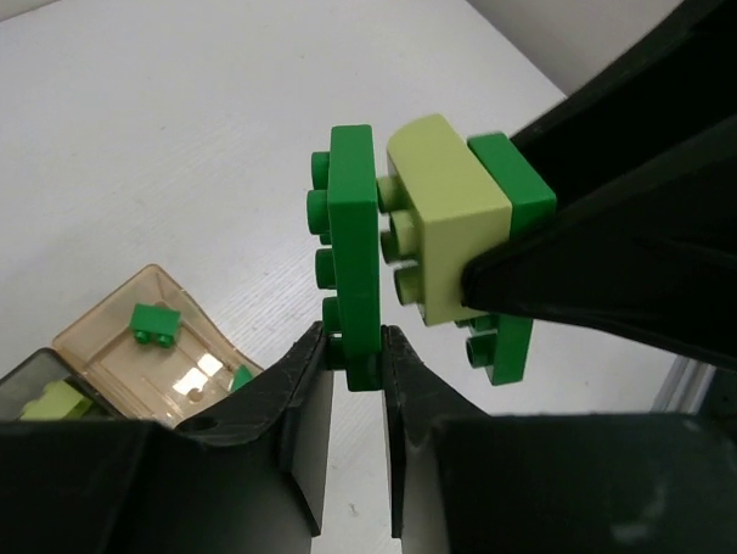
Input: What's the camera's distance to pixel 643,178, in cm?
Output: 8.8 cm
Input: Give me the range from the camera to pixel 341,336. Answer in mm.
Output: 127 mm
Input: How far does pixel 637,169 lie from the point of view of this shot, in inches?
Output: 3.6 in
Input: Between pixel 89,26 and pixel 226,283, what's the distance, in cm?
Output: 28.3 cm
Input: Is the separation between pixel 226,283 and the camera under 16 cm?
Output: no
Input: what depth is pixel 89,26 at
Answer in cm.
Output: 44.7 cm
